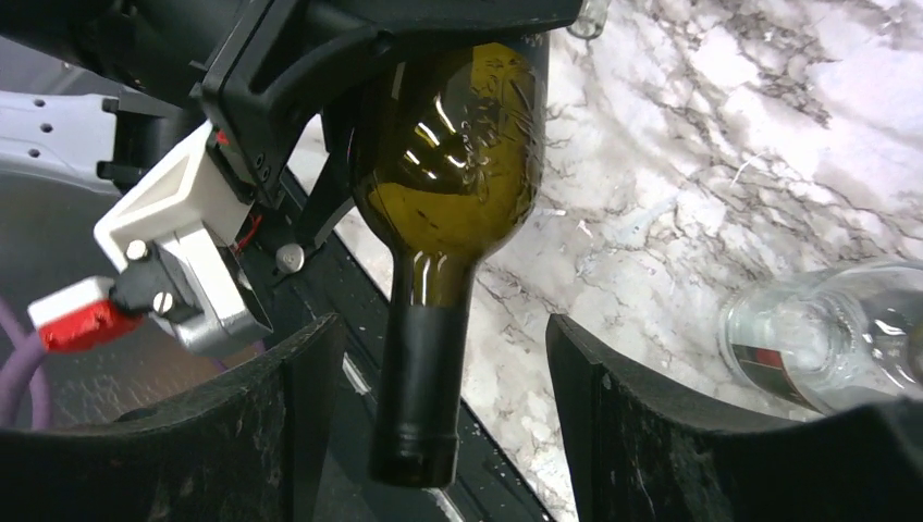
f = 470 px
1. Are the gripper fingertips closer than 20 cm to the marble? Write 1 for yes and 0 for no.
0
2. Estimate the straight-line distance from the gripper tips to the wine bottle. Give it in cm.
approx 5.6 cm
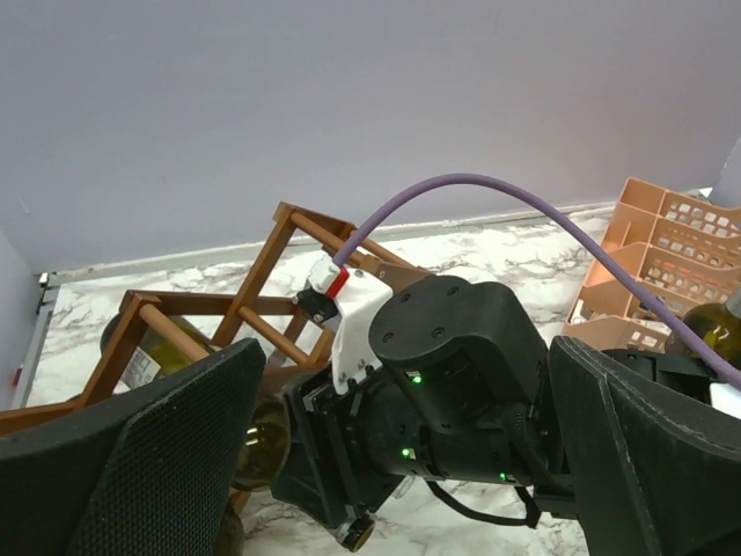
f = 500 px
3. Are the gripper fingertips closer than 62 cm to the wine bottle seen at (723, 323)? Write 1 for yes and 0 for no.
1
